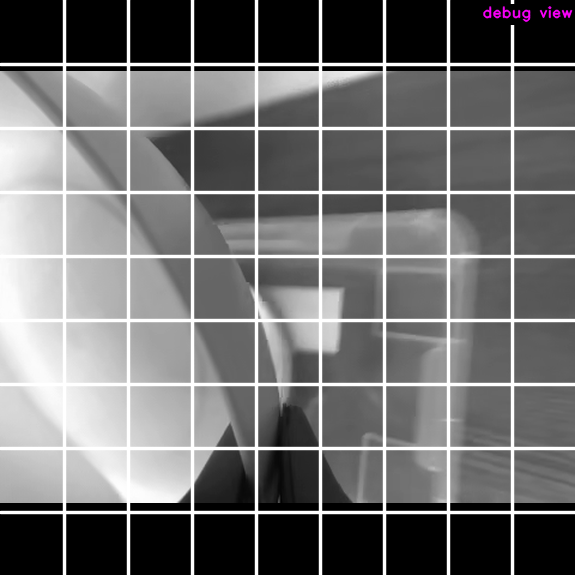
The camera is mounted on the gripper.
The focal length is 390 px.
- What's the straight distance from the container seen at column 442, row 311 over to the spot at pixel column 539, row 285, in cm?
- 8.3 cm
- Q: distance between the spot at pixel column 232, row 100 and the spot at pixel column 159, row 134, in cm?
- 16.8 cm
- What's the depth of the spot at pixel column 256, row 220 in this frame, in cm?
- 51.7 cm
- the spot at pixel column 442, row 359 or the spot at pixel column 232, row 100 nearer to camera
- the spot at pixel column 442, row 359
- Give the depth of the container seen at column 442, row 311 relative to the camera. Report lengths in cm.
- 39.3 cm
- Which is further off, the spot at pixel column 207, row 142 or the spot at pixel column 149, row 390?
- the spot at pixel column 207, row 142
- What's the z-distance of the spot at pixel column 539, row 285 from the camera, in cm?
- 36.1 cm
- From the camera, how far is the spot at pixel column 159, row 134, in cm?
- 63.8 cm
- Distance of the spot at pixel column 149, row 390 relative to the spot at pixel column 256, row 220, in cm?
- 40.8 cm
